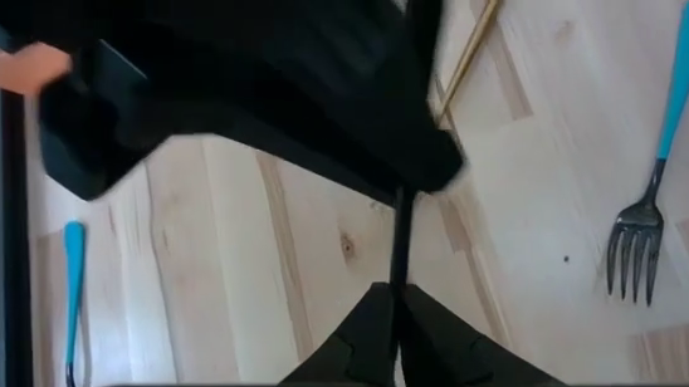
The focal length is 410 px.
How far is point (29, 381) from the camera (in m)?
0.314
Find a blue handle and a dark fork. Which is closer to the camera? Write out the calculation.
Blue handle: pixel (73, 230), depth ≈ 32.6 cm
Dark fork: pixel (638, 226), depth ≈ 20.6 cm
Depths: 20.6 < 32.6
Closer: dark fork
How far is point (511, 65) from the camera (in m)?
0.241
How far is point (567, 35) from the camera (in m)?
0.234
